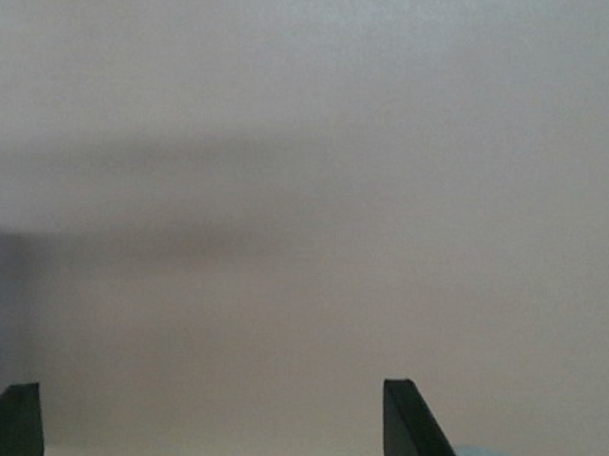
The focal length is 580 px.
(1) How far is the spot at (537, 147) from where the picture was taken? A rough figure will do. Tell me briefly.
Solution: Depth: 0.59 m.
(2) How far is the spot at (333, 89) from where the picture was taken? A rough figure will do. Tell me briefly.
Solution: Depth: 0.57 m.
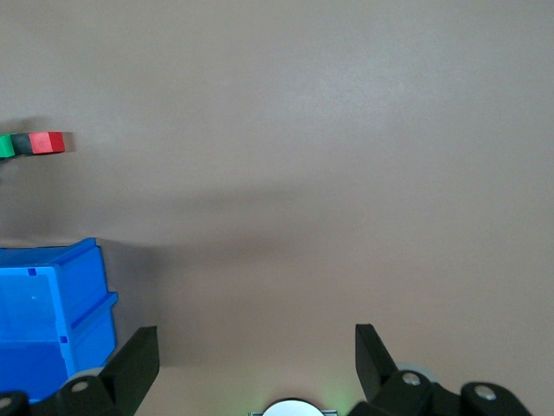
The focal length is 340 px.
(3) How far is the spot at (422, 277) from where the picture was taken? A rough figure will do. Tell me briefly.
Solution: Depth: 0.62 m.
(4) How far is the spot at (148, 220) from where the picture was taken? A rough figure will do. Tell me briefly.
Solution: Depth: 0.63 m.
